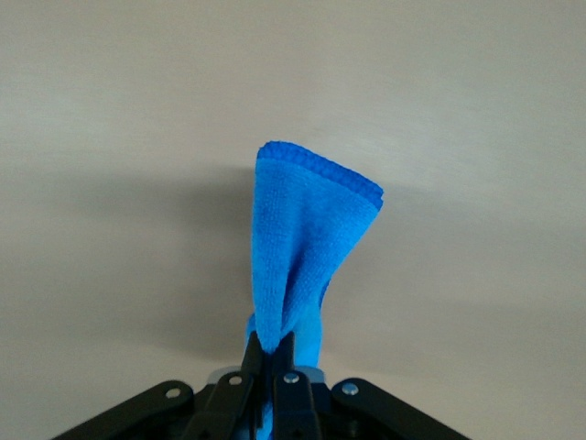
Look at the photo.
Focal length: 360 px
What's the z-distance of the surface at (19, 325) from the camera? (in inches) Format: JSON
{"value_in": 11.8}
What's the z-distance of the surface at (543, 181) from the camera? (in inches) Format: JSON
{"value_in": 10.7}
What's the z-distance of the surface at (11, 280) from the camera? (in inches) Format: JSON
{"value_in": 11.6}
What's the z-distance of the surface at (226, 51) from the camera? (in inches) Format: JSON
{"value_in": 10.5}
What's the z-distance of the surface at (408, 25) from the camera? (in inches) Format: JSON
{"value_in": 10.3}
